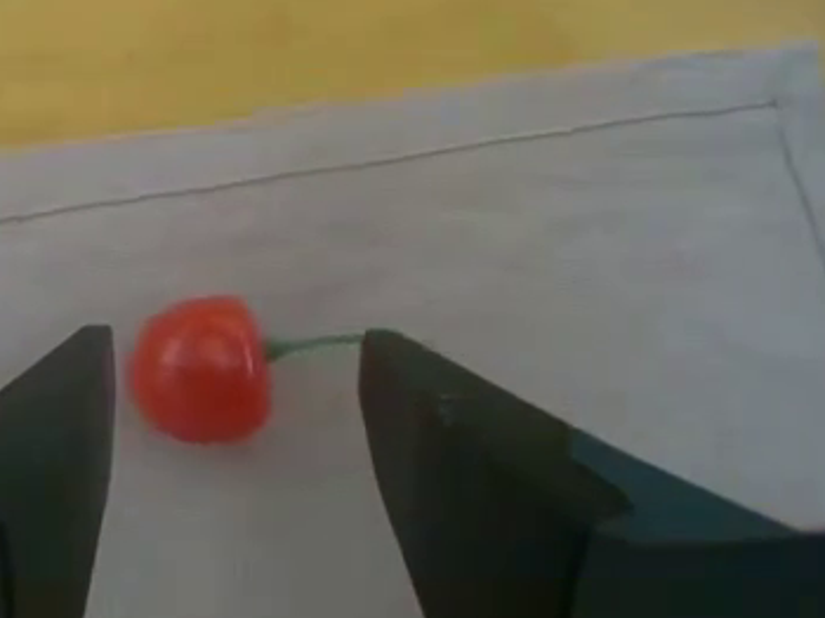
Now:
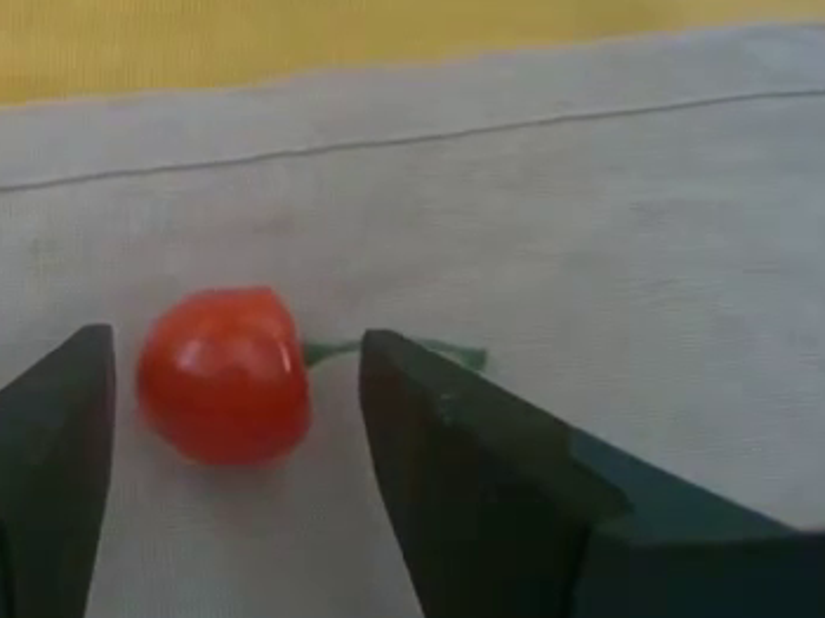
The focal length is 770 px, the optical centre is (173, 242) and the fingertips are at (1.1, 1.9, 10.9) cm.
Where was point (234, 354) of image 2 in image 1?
[207, 352]
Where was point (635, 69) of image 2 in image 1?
[558, 97]
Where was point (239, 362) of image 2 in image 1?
[211, 359]
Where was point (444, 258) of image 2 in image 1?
[396, 265]
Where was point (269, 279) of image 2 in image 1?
[243, 287]
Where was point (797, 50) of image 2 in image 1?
[695, 77]
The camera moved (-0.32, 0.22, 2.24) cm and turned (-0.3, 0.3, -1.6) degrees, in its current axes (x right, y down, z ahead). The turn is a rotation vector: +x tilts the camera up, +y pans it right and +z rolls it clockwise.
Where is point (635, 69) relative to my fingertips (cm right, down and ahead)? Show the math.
Same point in image 1: (558, 97)
Lens distortion: small
With the camera's turn undone = (558, 97) rotated by (0.3, -0.3, 1.6) degrees = (557, 104)
Parallax in x = 557 - 635 = -78 px
Pixels from centre = 557 - 173 = 384 px
Depth = (focal length * move right - pixels from centre * move ahead) / parallax = (770 * (-0.32) - 384 * 2.24) / (-78) = (-246.4 - 860.16) / (-78) = -1106.56 / (-78) = 14.2 cm
Right of the camera = (x - centre x) * depth / focal length = (635 - 173) * 14.2 / 770 = 8.5 cm
Down from the camera = (y - centre y) * depth / focal length = (69 - 242) * 14.2 / 770 = -3.2 cm
Offset = (right, down, depth) - fingertips = (8.5, -3.2, 14.2) - (1.1, 1.9, 10.9) = (7.4, -5.1, 3.3) cm
Would closing now pinch that exact spot? no
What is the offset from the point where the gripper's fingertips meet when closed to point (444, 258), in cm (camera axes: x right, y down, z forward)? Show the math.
Same point in image 1: (396, 265)
Lens distortion: small
With the camera's turn undone = (396, 265) rotated by (0.3, -0.3, 1.6) degrees = (391, 267)
Parallax in x = 391 - 444 = -53 px
Pixels from centre = 391 - 173 = 218 px
Depth = (focal length * move right - pixels from centre * move ahead) / parallax = (770 * (-0.32) - 218 * 2.24) / (-53) = (-246.4 - 488.32) / (-53) = -734.72 / (-53) = 13.9 cm
Right of the camera = (x - centre x) * depth / focal length = (444 - 173) * 13.9 / 770 = 4.9 cm
Down from the camera = (y - centre y) * depth / focal length = (258 - 242) * 13.9 / 770 = 0.3 cm
Offset = (right, down, depth) - fingertips = (4.9, 0.3, 13.9) - (1.1, 1.9, 10.9) = (3.8, -1.6, 3.0) cm
Would closing now pinch that exact spot? no
